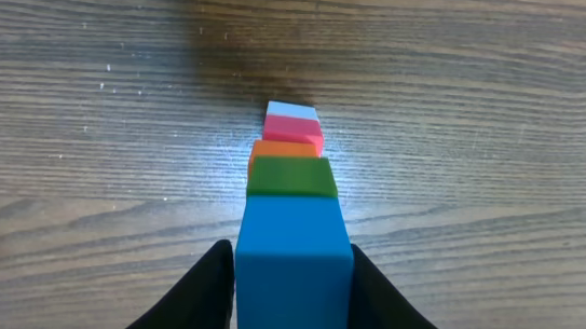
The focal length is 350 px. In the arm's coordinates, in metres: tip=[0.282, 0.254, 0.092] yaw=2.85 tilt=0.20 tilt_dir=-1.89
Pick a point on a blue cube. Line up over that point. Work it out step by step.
Blue cube: pixel (294, 254)
Where the gripper would land: (285, 262)
Error right in the image ≈ 0.002 m
Error up in the image ≈ 0.015 m
Image right, in the arm's axes = (cos(yaw), sin(yaw)) = (cos(2.85), sin(2.85)) = (-0.958, 0.287)
Image up, in the arm's axes = (-sin(yaw), cos(yaw)) = (-0.287, -0.958)
Move = error right · image right + error up · image up = 0.002 · (-0.958, 0.287) + 0.015 · (-0.287, -0.958) = (-0.006, -0.014) m
New position = tip + move = (0.282, 0.254) + (-0.006, -0.014) = (0.276, 0.240) m
Length of the move = √((-0.006)² + (-0.014)²) = 0.015 m
Lined up before the move (within 0.02 m)? 0.015 < 0.02, so yes
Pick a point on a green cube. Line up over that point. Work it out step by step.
Green cube: pixel (287, 176)
Where the gripper would land: (285, 262)
Error right in the image ≈ 0.000 m
Error up in the image ≈ 0.020 m
Image right, in the arm's axes = (cos(yaw), sin(yaw)) = (cos(2.85), sin(2.85)) = (-0.958, 0.287)
Image up, in the arm's axes = (-sin(yaw), cos(yaw)) = (-0.287, -0.958)
Move = error right · image right + error up · image up = 0.000 · (-0.958, 0.287) + 0.020 · (-0.287, -0.958) = (-0.006, -0.019) m
New position = tip + move = (0.282, 0.254) + (-0.006, -0.019) = (0.276, 0.235) m
Length of the move = √((-0.006)² + (-0.019)²) = 0.01992 m
Lined up before the move (within 0.02 m)? 0.01992 < 0.02, so yes
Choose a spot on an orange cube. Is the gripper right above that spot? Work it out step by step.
Orange cube: pixel (266, 148)
Where the gripper would land: (285, 262)
Error right in the image ≈ -0.008 m
Error up in the image ≈ 0.022 m
Image right, in the arm's axes = (cos(yaw), sin(yaw)) = (cos(2.85), sin(2.85)) = (-0.958, 0.287)
Image up, in the arm's axes = (-sin(yaw), cos(yaw)) = (-0.287, -0.958)
Move = error right · image right + error up · image up = -0.008 · (-0.958, 0.287) + 0.022 · (-0.287, -0.958) = (0.001, -0.023) m
New position = tip + move = (0.282, 0.254) + (0.001, -0.023) = (0.283, 0.231) m
Length of the move = √(0.001² + (-0.023)²) = 0.023 m
Lined up (within 0.02 m)? 0.023 ≥ 0.02, so no
